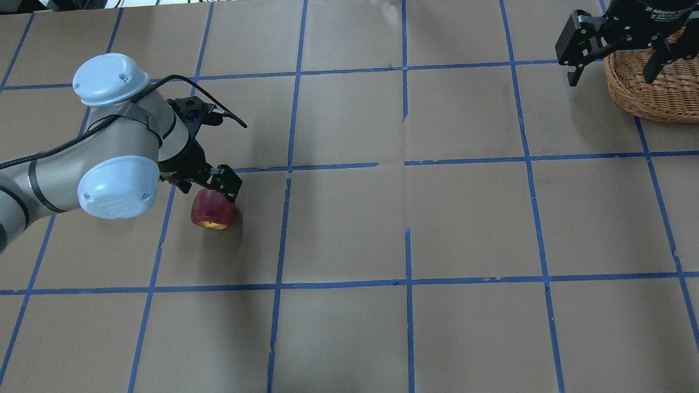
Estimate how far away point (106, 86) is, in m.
0.508
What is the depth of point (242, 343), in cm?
75.8
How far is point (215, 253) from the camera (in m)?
0.829
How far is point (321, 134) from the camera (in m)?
0.924
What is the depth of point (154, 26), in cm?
108.5
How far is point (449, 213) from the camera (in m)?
0.835
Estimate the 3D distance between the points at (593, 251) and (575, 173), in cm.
15.6
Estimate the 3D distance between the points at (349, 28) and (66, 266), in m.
0.772
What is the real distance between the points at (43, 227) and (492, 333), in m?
0.901
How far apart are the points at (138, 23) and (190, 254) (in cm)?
64.7
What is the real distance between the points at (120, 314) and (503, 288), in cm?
70.0
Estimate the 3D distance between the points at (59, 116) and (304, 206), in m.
0.632
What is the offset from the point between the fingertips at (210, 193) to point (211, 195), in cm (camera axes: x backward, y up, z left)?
-0.5, -0.5, 0.1
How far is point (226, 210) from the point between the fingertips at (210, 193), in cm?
4.4
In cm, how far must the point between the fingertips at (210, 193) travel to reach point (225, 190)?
7.3
